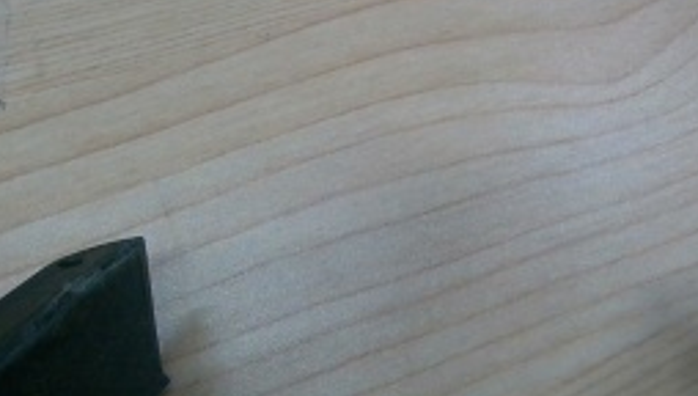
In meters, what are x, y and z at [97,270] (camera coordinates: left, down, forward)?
(0.031, 0.009, 0.075)

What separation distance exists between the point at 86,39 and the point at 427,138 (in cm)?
7.7

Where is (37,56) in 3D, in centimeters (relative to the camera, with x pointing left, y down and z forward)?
(6.6, -3.0, 13.4)

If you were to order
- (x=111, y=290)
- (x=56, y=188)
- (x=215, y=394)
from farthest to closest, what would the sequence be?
(x=56, y=188), (x=215, y=394), (x=111, y=290)

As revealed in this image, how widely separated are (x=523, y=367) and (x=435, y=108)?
0.054m

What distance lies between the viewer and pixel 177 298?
0.106 metres

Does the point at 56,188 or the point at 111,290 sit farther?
the point at 56,188

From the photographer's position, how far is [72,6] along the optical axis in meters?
0.139

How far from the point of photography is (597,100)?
12.1 centimetres

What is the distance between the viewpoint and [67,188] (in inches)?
4.63

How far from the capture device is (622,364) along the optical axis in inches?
3.74

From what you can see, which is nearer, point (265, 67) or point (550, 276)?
point (550, 276)

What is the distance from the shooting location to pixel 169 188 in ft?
0.382

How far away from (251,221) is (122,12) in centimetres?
6.1

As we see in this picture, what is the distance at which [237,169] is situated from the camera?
0.118 metres

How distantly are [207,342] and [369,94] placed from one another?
0.058m

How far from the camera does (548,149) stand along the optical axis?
116 millimetres

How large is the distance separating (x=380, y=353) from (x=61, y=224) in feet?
0.210

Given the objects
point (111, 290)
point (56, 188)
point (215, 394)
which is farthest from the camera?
point (56, 188)

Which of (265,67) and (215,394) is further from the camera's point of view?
(265,67)

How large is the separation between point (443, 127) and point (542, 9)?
0.128 ft

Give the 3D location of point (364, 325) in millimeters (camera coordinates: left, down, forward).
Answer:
(-3, 22, 101)

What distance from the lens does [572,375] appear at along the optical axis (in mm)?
94
